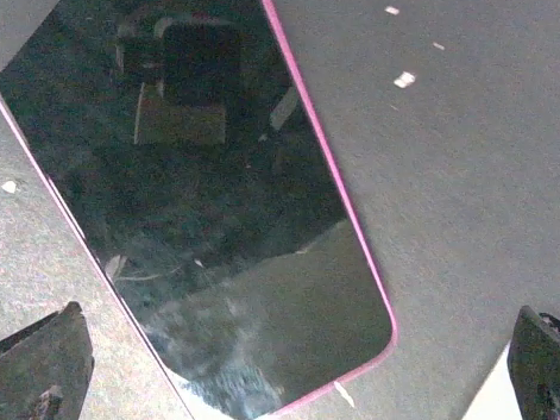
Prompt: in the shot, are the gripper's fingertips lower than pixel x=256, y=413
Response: no

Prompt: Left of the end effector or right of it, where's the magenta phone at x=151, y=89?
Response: left

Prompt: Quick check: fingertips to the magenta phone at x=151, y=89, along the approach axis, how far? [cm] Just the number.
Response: 5.3

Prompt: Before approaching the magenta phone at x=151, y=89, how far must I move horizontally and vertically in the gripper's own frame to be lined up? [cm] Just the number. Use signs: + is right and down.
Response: (-4.1, -3.7)

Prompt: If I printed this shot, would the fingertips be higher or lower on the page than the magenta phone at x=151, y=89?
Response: lower

